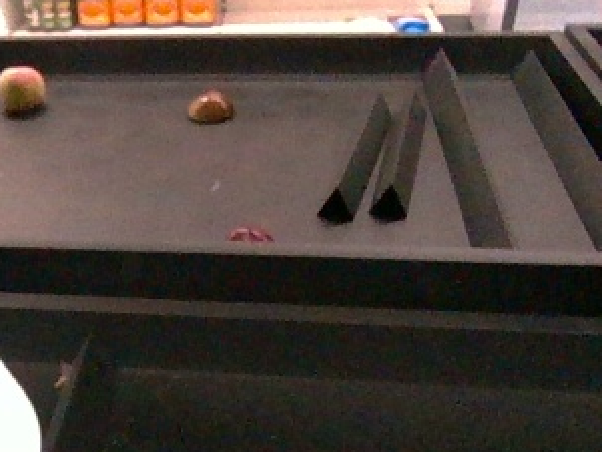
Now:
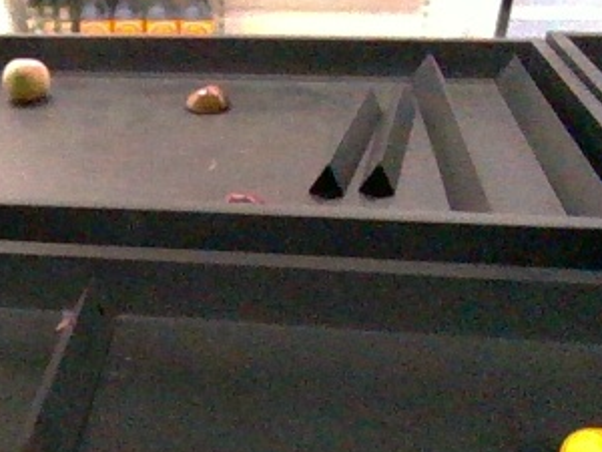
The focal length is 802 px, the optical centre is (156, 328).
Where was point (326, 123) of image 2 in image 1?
[333, 132]
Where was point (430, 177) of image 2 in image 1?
[444, 194]
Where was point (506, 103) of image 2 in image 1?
[522, 104]
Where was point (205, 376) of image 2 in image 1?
[212, 441]
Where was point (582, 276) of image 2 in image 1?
out of view
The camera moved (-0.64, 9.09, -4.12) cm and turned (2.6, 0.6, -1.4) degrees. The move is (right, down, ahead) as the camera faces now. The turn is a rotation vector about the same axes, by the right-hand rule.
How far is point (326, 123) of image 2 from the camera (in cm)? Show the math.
Same point in image 1: (333, 132)
Lens distortion: small
Corrected for the turn = (333, 132) rotated by (-2.6, -0.6, 1.4) degrees = (327, 175)
Disparity in y = 175 - 123 = 52 px
Pixels from centre = 175 - 328 = -153 px
Depth = (focal length × move down - pixels from centre × move ahead) / disparity = (802 × 9.09 - (-153) × (-4.12)) / 52 = (7290.18 - 630.36) / 52 = 6659.82 / 52 = 128.1 cm
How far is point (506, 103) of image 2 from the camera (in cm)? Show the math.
Same point in image 1: (522, 104)
Lens distortion: small
Corrected for the turn = (522, 104) rotated by (-2.6, -0.6, 1.4) degrees = (513, 152)
Disparity in y = 152 - 103 = 49 px
Pixels from centre = 152 - 328 = -176 px
Depth = (focal length × move down - pixels from centre × move ahead) / disparity = (802 × 9.09 - (-176) × (-4.12)) / 49 = (7290.18 - 725.12) / 49 = 6565.06 / 49 = 134.0 cm
